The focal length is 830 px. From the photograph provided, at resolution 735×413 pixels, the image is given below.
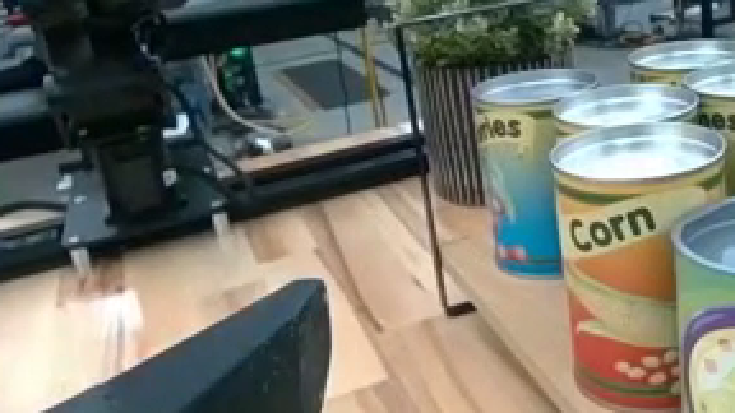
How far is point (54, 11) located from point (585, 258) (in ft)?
1.246

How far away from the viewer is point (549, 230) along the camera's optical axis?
0.427m

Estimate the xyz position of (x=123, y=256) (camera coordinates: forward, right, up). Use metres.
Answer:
(0.716, -0.189, -0.039)

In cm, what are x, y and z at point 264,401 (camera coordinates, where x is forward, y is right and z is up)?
(8.9, -1.0, -2.0)

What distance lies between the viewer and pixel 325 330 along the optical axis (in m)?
0.110

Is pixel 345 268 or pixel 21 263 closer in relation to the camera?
pixel 345 268

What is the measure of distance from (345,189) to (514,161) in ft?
1.192

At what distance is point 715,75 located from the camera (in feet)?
1.277

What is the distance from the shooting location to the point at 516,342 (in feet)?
1.283

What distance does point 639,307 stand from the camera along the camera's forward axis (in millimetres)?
297

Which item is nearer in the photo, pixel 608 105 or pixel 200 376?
pixel 200 376

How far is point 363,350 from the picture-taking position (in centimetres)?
50.1

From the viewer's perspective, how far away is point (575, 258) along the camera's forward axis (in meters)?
0.310

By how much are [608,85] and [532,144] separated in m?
0.049

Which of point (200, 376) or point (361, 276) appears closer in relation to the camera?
point (200, 376)

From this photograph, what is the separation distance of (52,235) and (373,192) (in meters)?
0.263

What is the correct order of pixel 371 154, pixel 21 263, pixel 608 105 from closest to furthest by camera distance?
pixel 608 105 → pixel 21 263 → pixel 371 154

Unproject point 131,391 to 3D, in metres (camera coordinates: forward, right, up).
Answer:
(0.080, -0.020, -0.016)

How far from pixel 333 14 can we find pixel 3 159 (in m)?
0.412

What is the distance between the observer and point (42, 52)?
2.119ft

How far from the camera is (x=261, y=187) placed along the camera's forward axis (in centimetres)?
78.6

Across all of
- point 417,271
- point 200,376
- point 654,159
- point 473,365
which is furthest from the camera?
point 417,271

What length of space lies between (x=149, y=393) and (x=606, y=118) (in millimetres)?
313
